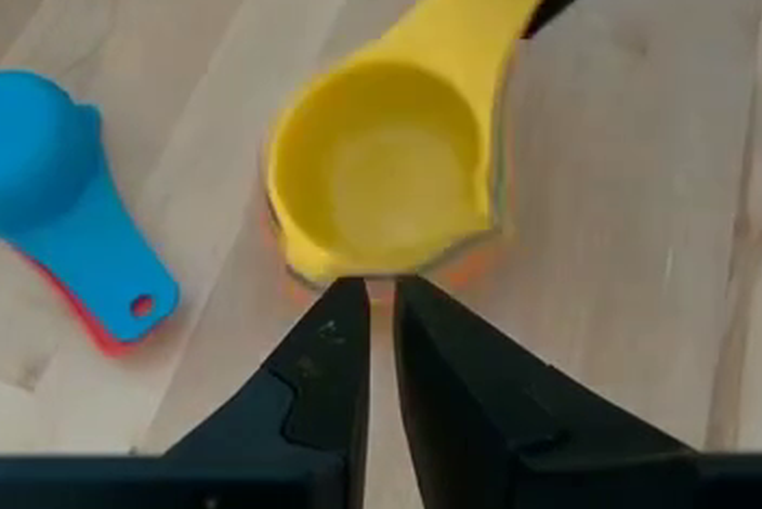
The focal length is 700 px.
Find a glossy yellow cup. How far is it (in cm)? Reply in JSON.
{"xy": [382, 163], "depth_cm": 23.0}
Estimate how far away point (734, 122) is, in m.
0.300
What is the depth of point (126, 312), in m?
0.259
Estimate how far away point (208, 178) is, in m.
0.296
